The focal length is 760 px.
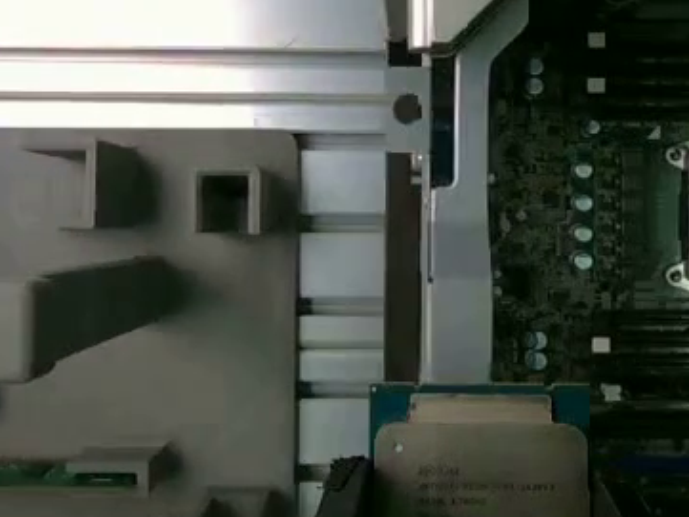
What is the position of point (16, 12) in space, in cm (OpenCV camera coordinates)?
(-15.8, -12.0, 37.5)

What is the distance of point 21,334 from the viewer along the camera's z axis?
9.13 inches

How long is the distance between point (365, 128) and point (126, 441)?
185mm

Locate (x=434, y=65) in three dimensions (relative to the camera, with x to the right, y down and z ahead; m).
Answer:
(0.025, -0.054, 0.209)

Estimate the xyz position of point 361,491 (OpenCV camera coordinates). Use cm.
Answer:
(0.4, 4.2, 14.2)

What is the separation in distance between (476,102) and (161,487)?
256 mm

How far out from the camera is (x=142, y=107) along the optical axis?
37.3 cm

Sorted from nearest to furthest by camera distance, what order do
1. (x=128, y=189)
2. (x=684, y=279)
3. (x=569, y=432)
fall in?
(x=569, y=432), (x=684, y=279), (x=128, y=189)

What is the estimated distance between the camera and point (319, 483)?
37.7cm

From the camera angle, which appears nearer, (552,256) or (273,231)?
(552,256)

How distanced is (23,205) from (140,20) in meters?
0.104

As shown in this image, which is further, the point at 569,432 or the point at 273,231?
the point at 273,231

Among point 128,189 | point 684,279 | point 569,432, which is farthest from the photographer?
point 128,189

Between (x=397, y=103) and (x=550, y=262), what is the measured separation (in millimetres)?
160

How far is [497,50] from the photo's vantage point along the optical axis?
0.207 meters

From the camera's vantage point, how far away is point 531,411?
6.09 inches

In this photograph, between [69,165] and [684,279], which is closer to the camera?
[684,279]

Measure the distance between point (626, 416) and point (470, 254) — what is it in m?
0.186

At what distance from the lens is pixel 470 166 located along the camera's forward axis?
8.22 inches

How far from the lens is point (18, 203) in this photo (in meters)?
0.374

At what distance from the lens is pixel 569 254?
1.115 feet

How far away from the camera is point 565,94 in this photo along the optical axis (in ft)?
1.100
